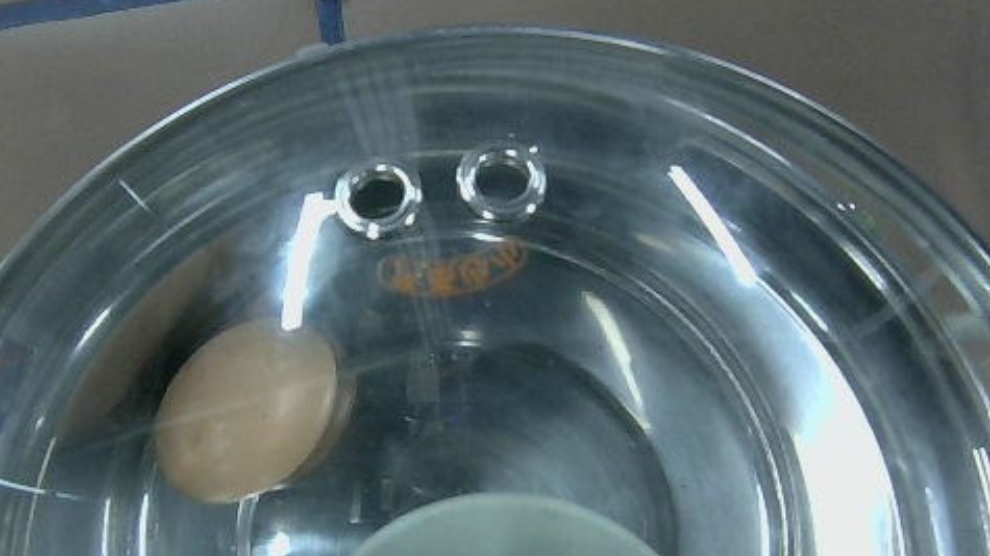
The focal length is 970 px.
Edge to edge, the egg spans 5.5 cm.
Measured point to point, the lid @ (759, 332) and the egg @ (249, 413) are 13.3 cm apart.
